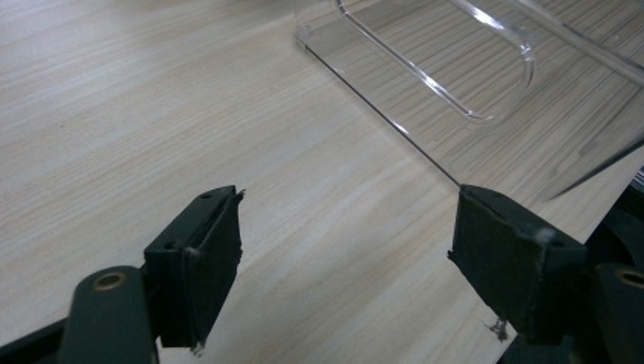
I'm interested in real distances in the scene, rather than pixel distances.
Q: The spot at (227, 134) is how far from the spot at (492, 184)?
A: About 12.5 cm
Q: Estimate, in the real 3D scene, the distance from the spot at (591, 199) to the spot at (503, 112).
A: About 5.9 cm
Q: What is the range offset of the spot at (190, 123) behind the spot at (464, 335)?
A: About 3.5 cm
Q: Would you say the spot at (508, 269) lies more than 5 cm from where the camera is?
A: Yes
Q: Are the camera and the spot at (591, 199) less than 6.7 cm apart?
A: No
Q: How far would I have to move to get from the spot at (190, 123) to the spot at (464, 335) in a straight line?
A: About 14.3 cm
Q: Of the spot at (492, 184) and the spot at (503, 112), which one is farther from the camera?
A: The spot at (503, 112)
